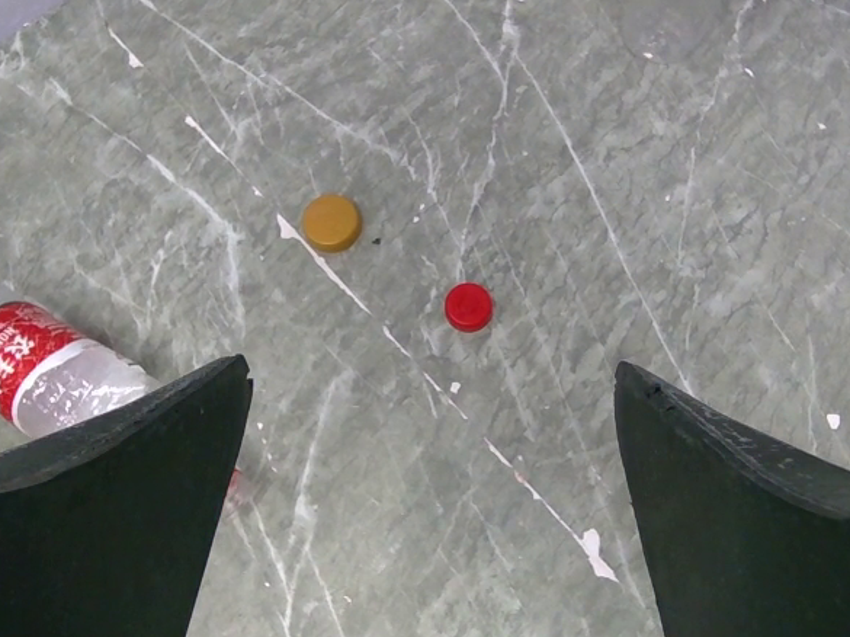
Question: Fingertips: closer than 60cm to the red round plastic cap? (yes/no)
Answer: yes

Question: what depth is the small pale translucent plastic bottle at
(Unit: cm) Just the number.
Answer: 35.7

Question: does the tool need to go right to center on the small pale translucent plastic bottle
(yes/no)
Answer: no

